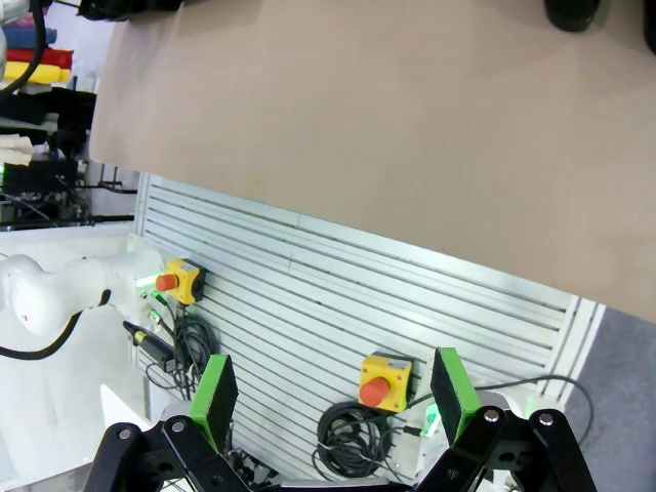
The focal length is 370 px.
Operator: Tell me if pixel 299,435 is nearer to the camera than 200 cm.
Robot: yes
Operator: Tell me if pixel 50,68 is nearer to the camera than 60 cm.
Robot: no
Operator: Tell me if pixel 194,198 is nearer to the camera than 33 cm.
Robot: no
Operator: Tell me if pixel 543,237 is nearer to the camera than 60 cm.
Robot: yes
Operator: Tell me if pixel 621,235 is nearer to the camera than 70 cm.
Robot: yes
